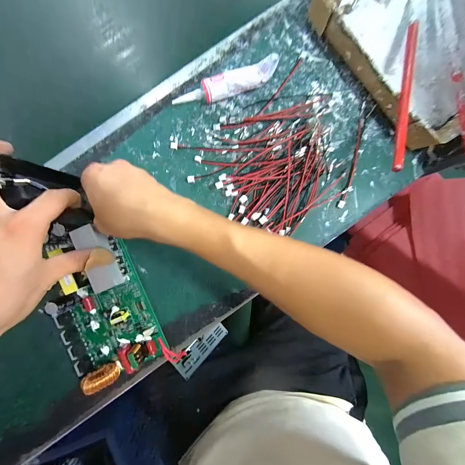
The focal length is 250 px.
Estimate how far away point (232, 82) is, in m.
0.281
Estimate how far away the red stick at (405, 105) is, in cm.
27.5
